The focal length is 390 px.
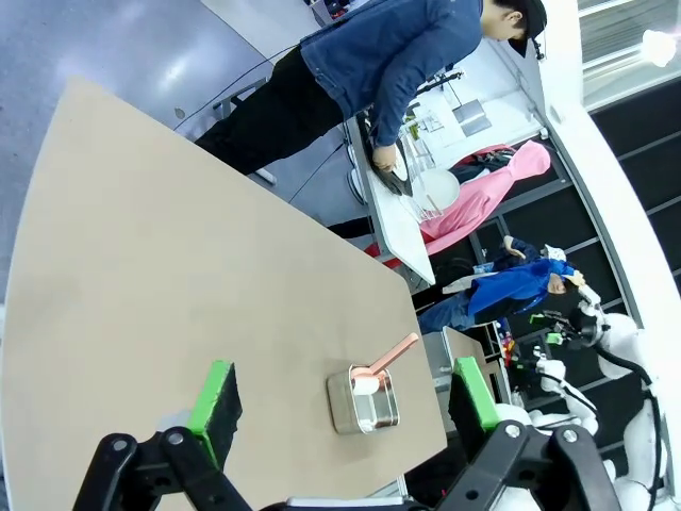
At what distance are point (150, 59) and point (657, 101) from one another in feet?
16.604

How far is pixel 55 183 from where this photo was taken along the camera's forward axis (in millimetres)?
334

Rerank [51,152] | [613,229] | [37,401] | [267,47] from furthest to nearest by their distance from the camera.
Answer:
1. [613,229]
2. [267,47]
3. [51,152]
4. [37,401]

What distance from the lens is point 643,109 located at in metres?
3.292

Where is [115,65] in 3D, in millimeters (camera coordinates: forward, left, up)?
(1380, 1013, 884)

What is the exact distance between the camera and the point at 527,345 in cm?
432.2

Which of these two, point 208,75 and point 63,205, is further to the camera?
point 208,75

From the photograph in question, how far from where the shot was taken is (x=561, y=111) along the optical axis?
3.960m

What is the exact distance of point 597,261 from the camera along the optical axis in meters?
3.617

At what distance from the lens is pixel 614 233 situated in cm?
336.4

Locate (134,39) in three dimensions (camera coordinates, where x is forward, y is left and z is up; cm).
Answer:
(152.2, 103.1, 111.1)

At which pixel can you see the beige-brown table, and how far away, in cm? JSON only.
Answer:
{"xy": [150, 257], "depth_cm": 42.9}

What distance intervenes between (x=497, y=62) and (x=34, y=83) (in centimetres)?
508.6

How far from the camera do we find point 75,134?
37.1 centimetres

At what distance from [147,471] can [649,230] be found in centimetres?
452.3

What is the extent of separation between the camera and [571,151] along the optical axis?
12.634ft

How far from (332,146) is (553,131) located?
109.05 inches

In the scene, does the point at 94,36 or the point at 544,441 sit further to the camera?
the point at 94,36
